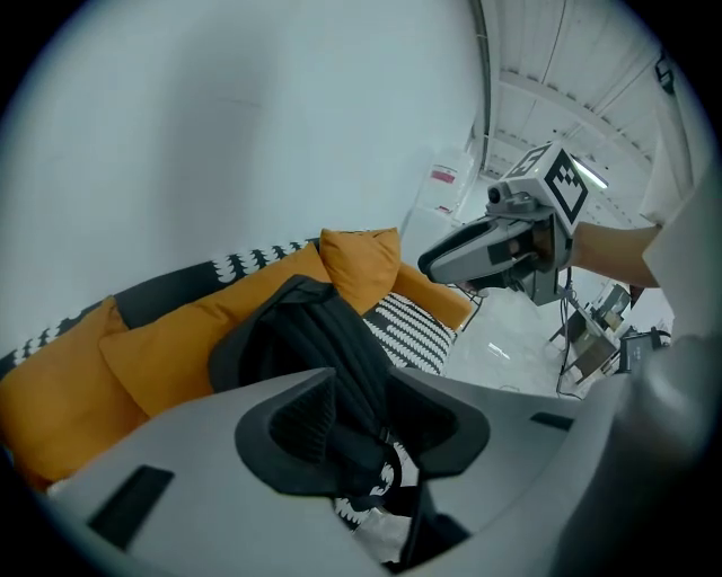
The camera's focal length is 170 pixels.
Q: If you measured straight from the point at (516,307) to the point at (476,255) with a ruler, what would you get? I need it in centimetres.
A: 398.5 cm
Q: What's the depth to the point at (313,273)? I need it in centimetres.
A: 46.3 cm
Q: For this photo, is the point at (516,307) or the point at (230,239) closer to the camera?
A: The point at (230,239)
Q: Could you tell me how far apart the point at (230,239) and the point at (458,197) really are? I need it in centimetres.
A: 145.8 cm
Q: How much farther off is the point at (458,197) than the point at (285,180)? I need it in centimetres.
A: 70.4 cm
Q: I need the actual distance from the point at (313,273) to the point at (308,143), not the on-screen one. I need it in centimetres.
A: 40.2 cm
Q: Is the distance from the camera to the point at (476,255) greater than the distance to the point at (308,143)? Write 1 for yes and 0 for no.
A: 0
